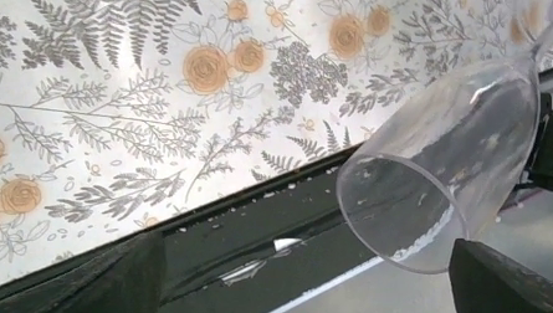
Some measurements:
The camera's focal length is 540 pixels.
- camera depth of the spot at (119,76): 43.0 centimeters
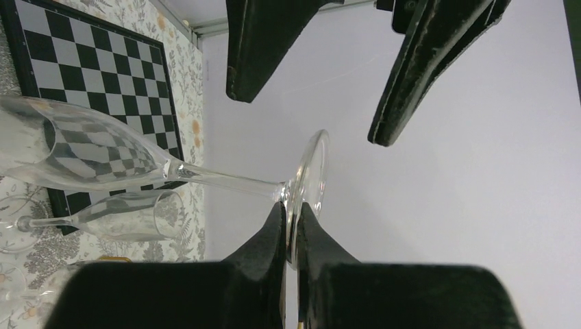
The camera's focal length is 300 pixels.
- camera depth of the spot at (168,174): 16.1 centimeters
